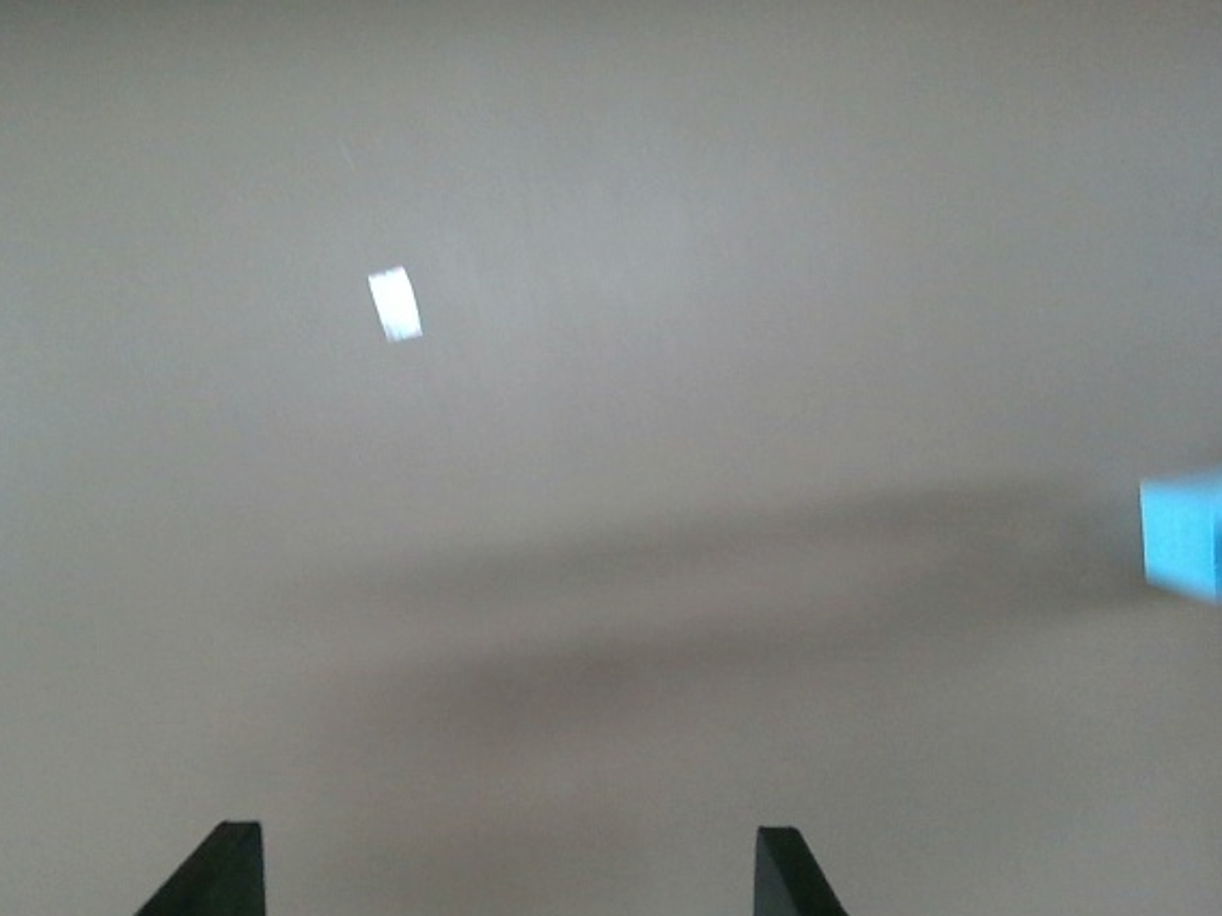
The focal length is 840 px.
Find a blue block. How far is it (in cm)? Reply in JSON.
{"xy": [1197, 511], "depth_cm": 52.2}
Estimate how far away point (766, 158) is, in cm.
51.7
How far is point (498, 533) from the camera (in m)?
0.558
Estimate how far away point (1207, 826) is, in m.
0.596
